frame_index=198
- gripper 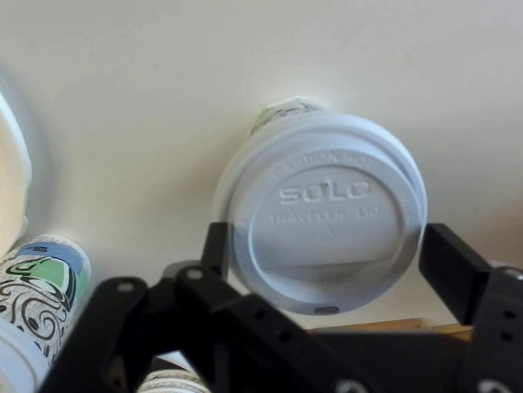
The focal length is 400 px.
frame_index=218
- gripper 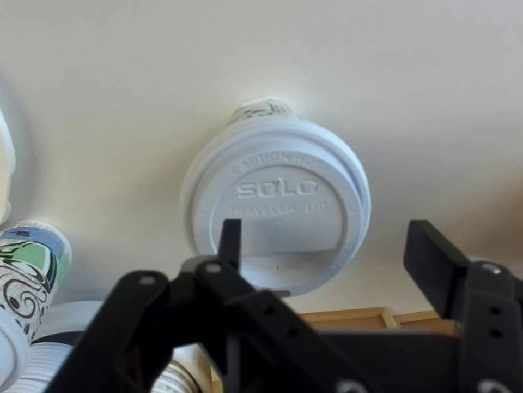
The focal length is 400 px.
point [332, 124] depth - 31 cm
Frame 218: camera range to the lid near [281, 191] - 17 cm
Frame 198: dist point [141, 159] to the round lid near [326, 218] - 18 cm
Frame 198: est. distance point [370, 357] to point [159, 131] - 23 cm
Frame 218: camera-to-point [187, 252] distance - 35 cm
